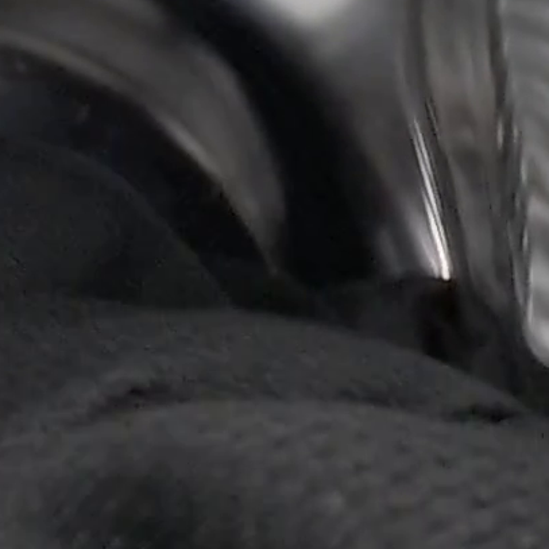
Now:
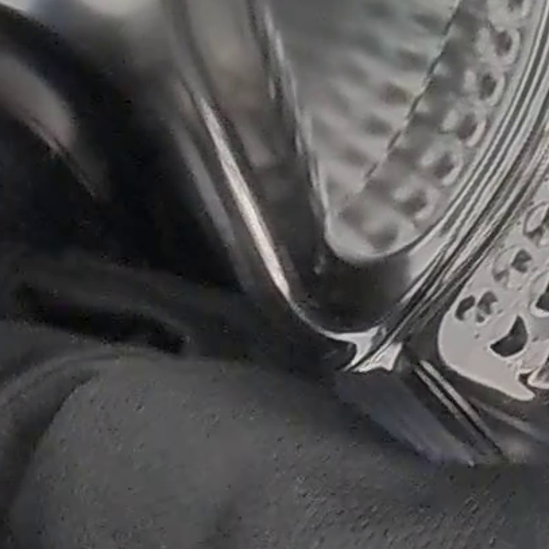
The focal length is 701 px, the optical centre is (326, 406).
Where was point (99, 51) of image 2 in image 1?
[292, 47]
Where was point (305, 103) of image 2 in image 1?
[522, 153]
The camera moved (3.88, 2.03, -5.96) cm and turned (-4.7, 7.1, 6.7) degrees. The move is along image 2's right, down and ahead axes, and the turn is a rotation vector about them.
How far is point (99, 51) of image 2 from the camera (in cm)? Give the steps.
In image 1: (292, 47)
Lens distortion: too large to triangulate
Estimated depth ≈ 22.7 cm
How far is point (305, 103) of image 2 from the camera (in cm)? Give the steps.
In image 1: (522, 153)
Lens distortion: too large to triangulate
Estimated depth ≈ 28.9 cm
